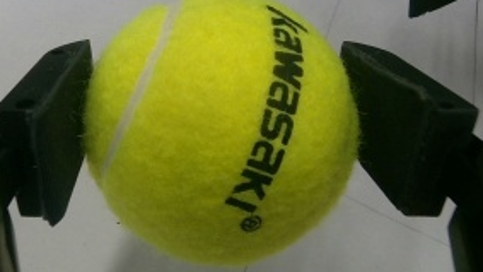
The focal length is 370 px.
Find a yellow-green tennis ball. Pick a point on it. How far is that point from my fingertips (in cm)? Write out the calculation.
Where the fingertips would meet: pixel (207, 83), depth ≈ 10.8 cm
Yellow-green tennis ball: pixel (222, 129), depth ≈ 7.5 cm
Forward = object depth - fingertip depth = 7.5 - 10.8 = -3.3 cm
Right of the fingertips ≈ 0.2 cm
Down from the fingertips ≈ 1.1 cm
Straight-line distance = sqrt(forward^2 + right^2 + down^2) = sqrt((-3.3)^2 + 0.2^2 + 1.1^2) = 3.5 cm
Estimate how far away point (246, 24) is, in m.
0.083
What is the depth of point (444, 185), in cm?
8.0
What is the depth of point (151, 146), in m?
0.078
